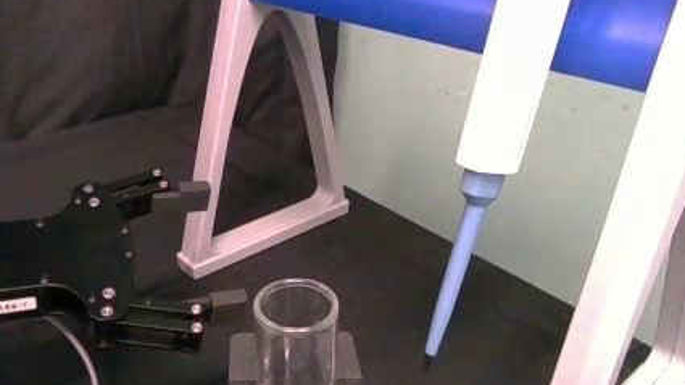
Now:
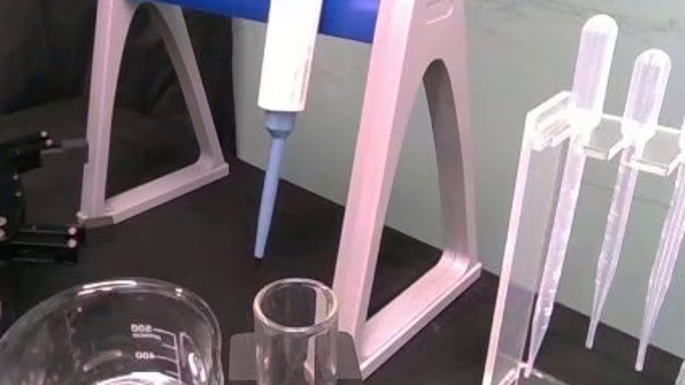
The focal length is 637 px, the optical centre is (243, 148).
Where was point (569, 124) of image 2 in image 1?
out of view
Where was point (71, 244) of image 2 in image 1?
[196, 328]
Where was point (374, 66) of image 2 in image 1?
[647, 123]
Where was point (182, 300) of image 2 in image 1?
out of view
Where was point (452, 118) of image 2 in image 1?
out of view
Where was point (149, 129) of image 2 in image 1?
[250, 149]
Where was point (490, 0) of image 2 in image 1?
hidden
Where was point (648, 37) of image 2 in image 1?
out of view
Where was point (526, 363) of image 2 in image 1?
out of view
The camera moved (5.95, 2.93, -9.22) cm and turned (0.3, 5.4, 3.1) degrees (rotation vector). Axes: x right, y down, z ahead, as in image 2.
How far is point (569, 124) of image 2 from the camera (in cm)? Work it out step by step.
In image 1: out of view, so can't triangulate
Depth ≈ 29.4 cm
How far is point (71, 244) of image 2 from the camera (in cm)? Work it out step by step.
In image 1: (196, 328)
Lens distortion: small
With the camera's turn undone = (196, 328) rotated by (-0.3, -5.4, -3.1) degrees = (145, 338)
Shift in y = 338 − 244 = 94 px
Pixels from centre = 338 − 148 = 190 px
Depth = (focal length × move down − pixels from centre × move ahead) ÷ shift = (637 × 2.93 − 190 × (-9.22)) ÷ 94 = (1866.41 − (-1751.8)) ÷ 94 = 3618.21 ÷ 94 = 38.5 cm
